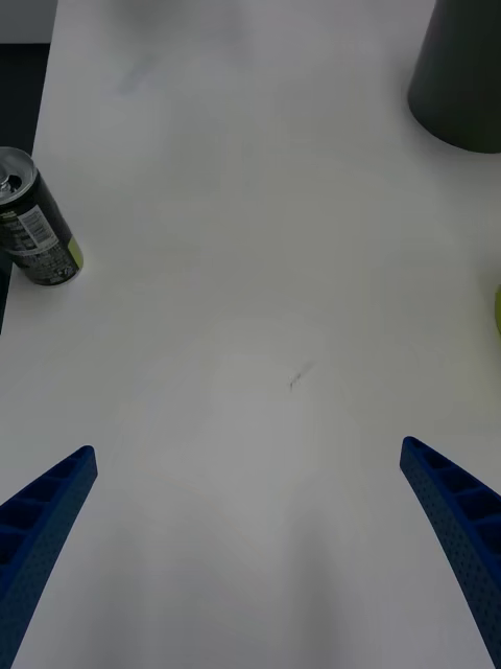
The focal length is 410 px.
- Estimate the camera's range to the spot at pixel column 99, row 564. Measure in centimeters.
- 26.7 cm
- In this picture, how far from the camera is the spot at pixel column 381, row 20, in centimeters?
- 56.5 cm
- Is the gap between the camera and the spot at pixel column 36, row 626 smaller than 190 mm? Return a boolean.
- false
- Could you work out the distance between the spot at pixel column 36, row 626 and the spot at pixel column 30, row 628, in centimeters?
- 0.3 cm
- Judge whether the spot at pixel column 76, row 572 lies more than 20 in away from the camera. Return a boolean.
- false
